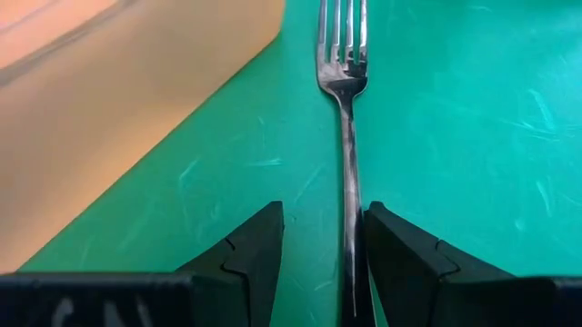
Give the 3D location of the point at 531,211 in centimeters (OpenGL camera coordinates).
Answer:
(9.4, -1.8, -11.4)

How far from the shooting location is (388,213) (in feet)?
0.304

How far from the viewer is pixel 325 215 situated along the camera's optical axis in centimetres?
11.1

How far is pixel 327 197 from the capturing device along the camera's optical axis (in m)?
0.114

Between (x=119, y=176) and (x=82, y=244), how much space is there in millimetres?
28

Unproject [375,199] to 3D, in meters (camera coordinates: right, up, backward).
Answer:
(0.032, -0.014, -0.114)

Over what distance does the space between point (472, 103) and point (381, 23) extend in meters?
0.065

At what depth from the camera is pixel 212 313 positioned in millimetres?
40

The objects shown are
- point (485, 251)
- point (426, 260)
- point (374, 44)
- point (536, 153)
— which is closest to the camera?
point (426, 260)

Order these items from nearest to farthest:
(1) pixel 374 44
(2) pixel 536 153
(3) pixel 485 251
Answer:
(3) pixel 485 251 → (2) pixel 536 153 → (1) pixel 374 44

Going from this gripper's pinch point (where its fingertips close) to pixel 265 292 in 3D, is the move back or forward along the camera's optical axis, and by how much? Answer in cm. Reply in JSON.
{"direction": "back", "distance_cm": 3.5}

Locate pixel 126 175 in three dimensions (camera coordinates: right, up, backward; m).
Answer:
(-0.066, -0.004, -0.116)

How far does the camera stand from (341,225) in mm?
109

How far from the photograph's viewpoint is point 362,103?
0.135 meters

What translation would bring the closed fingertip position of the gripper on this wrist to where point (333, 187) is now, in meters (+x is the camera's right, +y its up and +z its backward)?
(0.005, 0.009, -0.007)

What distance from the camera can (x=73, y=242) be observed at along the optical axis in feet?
0.342

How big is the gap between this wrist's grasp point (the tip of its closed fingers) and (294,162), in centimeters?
2.5

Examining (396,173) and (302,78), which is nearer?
(396,173)

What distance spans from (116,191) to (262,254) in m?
0.076

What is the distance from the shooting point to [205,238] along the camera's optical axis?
0.106 meters

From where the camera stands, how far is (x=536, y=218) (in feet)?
0.370

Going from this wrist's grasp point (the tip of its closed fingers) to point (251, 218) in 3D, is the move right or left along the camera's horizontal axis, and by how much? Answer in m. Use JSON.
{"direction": "left", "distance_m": 0.023}

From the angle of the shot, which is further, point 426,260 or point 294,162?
point 294,162

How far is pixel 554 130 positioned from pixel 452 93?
4.7 cm

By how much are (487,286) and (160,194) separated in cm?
10.6

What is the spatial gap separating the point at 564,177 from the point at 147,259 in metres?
0.168
